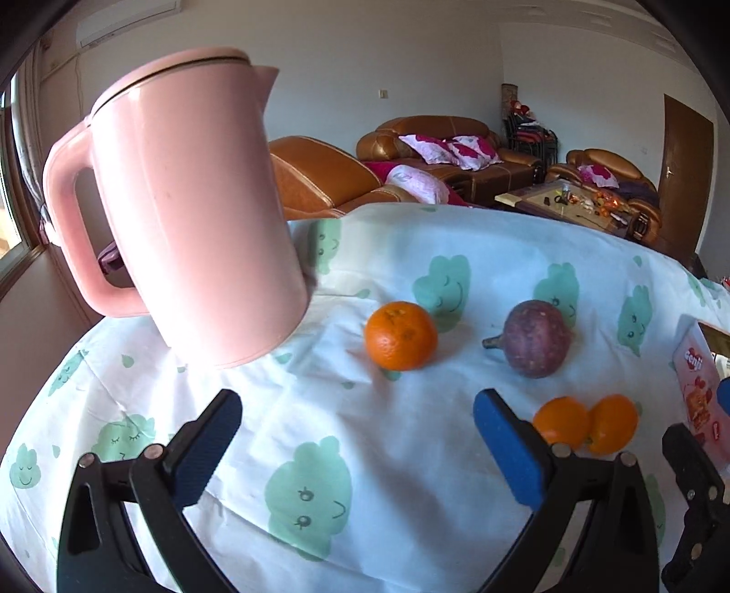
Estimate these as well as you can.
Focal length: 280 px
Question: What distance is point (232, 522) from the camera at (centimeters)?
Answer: 10.4cm

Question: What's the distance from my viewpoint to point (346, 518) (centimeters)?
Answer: 10.7cm

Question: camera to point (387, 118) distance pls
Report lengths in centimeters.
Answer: 220.2cm

